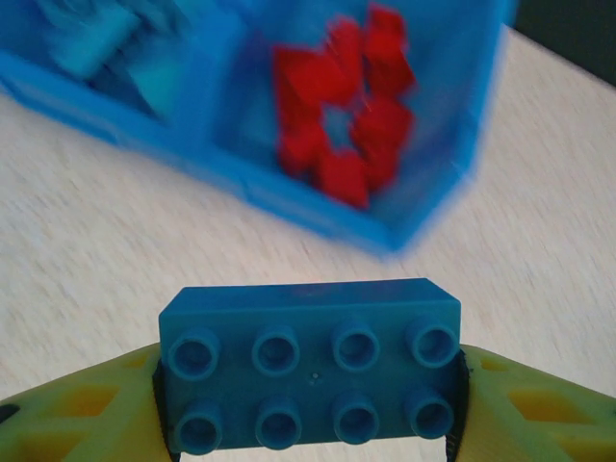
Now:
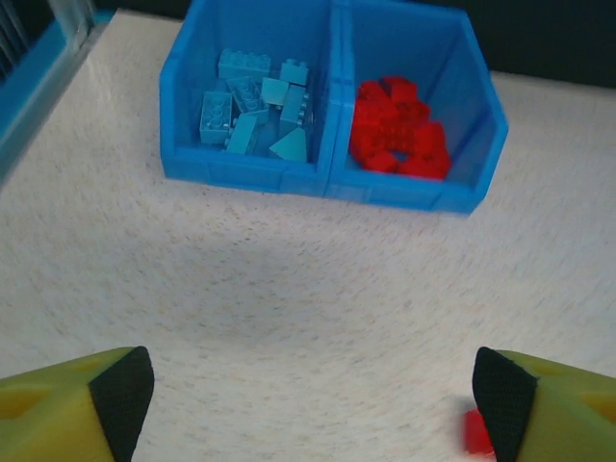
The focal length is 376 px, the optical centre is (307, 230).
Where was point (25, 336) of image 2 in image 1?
out of view
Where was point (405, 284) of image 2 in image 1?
hidden
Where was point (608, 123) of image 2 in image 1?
out of view
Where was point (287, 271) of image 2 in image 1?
[100, 264]
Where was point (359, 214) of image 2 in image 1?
[243, 206]
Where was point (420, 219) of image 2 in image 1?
[325, 238]
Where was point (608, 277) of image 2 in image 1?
hidden
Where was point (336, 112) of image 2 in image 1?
[193, 59]
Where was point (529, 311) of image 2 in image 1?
hidden
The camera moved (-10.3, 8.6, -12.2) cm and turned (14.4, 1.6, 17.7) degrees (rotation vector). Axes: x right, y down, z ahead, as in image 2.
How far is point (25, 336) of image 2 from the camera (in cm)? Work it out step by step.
Same point in image 1: out of view, so can't triangulate
Depth ≈ 28.6 cm
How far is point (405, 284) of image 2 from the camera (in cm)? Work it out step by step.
Same point in image 1: hidden, so can't triangulate
Depth ≈ 35.8 cm
